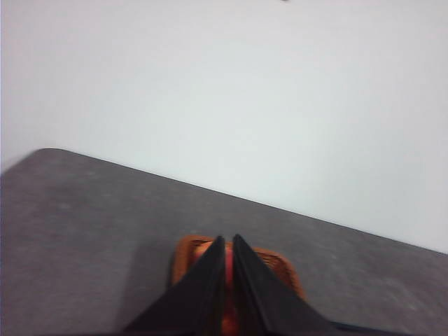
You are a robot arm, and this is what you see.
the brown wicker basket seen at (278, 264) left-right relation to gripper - right
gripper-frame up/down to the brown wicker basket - down by 27 centimeters
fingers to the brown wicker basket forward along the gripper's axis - 34 centimeters
